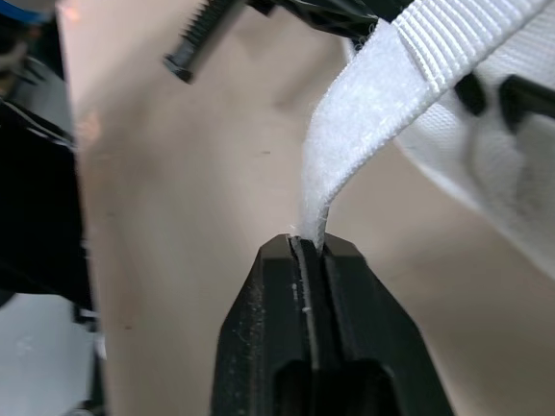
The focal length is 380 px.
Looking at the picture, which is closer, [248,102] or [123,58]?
[248,102]

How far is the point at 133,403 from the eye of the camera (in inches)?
6.12

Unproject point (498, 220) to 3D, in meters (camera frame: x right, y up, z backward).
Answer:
(0.066, -0.004, -0.113)

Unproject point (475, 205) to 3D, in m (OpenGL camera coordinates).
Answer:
(0.062, 0.001, -0.118)

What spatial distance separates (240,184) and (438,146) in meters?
0.086

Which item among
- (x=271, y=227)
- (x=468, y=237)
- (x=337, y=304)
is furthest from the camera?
(x=271, y=227)

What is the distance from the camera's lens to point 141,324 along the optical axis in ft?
0.563

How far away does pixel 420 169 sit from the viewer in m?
0.132

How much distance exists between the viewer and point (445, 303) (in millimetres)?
111

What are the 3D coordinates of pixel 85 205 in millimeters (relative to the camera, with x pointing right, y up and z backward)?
(-125, 2, -241)

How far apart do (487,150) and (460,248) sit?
3.3 centimetres

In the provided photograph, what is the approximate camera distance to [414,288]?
11.8 centimetres

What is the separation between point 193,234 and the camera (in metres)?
0.178

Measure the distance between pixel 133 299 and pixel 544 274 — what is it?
0.165 m

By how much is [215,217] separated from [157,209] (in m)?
0.043

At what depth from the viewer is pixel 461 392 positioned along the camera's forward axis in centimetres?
10.0

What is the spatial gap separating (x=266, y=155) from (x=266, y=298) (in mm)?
117

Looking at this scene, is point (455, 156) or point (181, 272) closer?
point (455, 156)

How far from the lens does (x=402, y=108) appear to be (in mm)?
63

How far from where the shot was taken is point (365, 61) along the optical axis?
0.070 m

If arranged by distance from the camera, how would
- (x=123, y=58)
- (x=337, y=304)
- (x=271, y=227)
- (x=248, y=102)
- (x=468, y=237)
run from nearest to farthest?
(x=337, y=304) < (x=468, y=237) < (x=271, y=227) < (x=248, y=102) < (x=123, y=58)

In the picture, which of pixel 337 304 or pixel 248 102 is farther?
pixel 248 102

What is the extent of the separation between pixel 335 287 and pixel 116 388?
142mm
